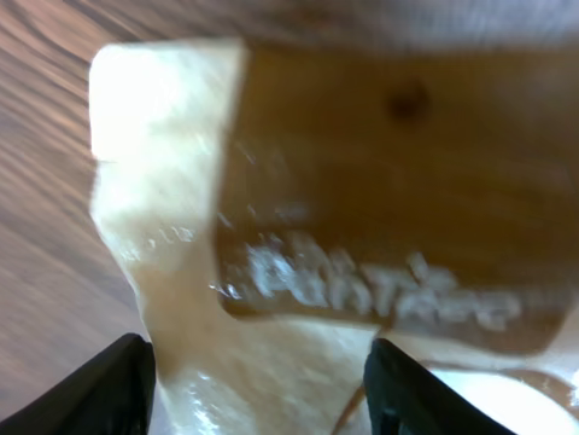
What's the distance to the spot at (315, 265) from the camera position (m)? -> 0.109 metres
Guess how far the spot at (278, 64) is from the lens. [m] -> 0.095 metres
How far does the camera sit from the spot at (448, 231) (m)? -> 0.101 metres
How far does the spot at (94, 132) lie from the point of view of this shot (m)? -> 0.111 metres
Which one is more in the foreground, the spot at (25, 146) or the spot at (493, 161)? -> the spot at (493, 161)
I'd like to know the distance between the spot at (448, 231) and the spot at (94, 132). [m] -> 0.102 metres
